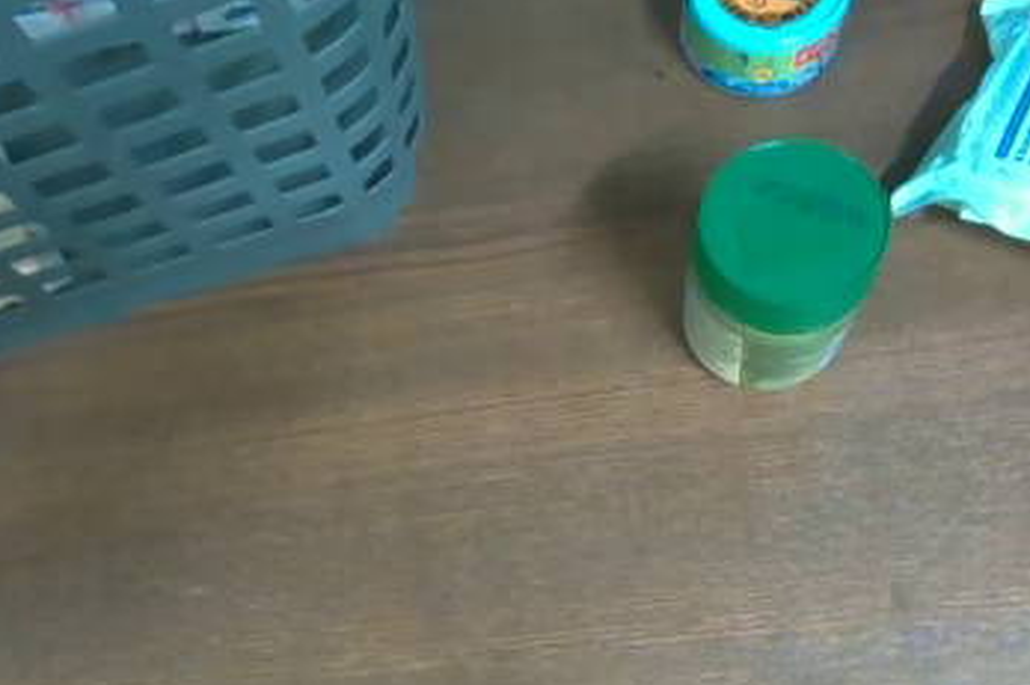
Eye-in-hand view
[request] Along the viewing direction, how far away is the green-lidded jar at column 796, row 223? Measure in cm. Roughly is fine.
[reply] 34 cm
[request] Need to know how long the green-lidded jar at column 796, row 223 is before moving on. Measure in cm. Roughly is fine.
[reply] 10 cm
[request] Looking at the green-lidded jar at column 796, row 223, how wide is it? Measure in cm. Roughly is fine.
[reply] 6 cm
